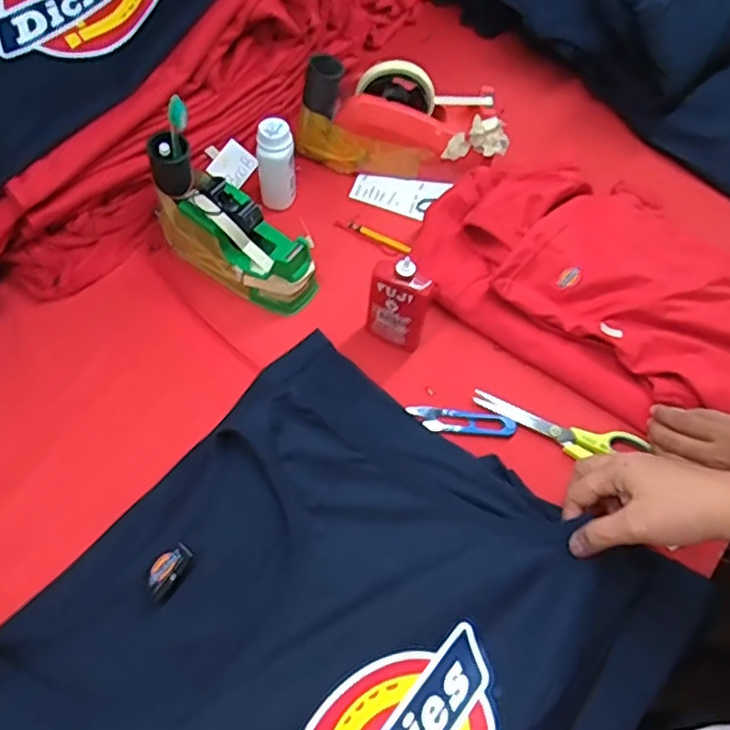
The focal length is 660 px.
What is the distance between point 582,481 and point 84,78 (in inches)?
23.69

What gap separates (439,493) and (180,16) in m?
0.553

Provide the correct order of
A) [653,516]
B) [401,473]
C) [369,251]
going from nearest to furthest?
[653,516], [401,473], [369,251]

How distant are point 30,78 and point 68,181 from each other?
114mm

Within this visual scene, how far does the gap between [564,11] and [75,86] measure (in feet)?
1.998

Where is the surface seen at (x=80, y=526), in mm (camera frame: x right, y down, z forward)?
(-239, 136, 555)

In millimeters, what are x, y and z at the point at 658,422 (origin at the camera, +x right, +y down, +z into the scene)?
(269, 53, 606)

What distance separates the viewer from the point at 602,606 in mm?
536

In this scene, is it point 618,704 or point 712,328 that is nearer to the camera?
point 618,704

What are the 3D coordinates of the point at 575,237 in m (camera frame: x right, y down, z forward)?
(0.220, -0.134, 0.690)

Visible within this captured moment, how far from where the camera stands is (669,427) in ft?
1.943

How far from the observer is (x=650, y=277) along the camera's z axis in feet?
2.227

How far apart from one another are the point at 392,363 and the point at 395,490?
14.0 centimetres

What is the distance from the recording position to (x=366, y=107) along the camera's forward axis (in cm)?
74.3

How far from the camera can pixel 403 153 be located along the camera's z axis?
77.3 cm

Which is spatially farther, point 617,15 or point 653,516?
point 617,15

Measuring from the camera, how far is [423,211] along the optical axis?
76.0cm

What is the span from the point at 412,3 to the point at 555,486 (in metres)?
0.705

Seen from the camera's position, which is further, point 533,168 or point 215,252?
point 533,168

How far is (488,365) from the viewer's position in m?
0.668

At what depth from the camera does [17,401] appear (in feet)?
2.040

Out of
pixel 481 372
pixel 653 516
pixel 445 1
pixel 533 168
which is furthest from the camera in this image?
pixel 445 1

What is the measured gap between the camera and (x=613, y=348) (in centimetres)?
65.3
